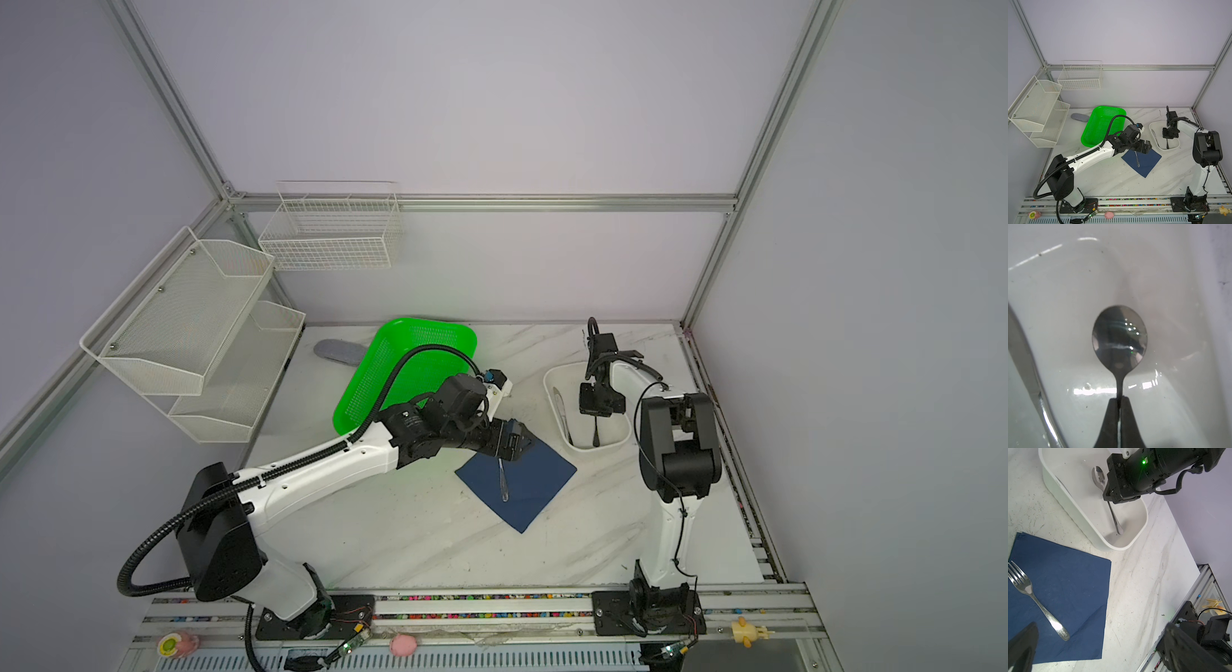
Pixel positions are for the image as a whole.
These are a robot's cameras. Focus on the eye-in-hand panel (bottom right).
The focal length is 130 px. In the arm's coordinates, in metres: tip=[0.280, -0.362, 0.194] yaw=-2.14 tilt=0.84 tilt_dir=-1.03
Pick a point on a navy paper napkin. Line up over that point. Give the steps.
Navy paper napkin: pixel (1074, 584)
Going straight down, the gripper lands at: (1061, 609)
Offset right in the image ≈ 0.022 m
Offset up in the image ≈ 0.046 m
Image right, in the arm's axes = (cos(yaw), sin(yaw)) = (cos(-2.14), sin(-2.14)) = (-0.539, -0.842)
Image up, in the arm's axes = (-sin(yaw), cos(yaw)) = (0.842, -0.539)
Move = offset right × image right + offset up × image up = 0.022 × (-0.539, -0.842) + 0.046 × (0.842, -0.539) = (0.027, -0.043) m
New position = tip + move = (0.280, -0.362) + (0.027, -0.043) = (0.307, -0.405) m
Distance to move = √(0.027² + (-0.043)²) = 0.051 m
Lined up already (within 0.02 m)? 0.051 ≥ 0.02, so no
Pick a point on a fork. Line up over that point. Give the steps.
Fork: pixel (1035, 597)
Going straight down, the gripper lands at: (1061, 609)
Offset right in the image ≈ -0.048 m
Offset up in the image ≈ 0.021 m
Image right, in the arm's axes = (cos(yaw), sin(yaw)) = (cos(-2.14), sin(-2.14)) = (-0.539, -0.842)
Image up, in the arm's axes = (-sin(yaw), cos(yaw)) = (0.842, -0.539)
Move = offset right × image right + offset up × image up = -0.048 × (-0.539, -0.842) + 0.021 × (0.842, -0.539) = (0.044, 0.029) m
New position = tip + move = (0.280, -0.362) + (0.044, 0.029) = (0.324, -0.333) m
Distance to move = √(0.044² + 0.029²) = 0.053 m
Lined up already (within 0.02 m)? 0.053 ≥ 0.02, so no
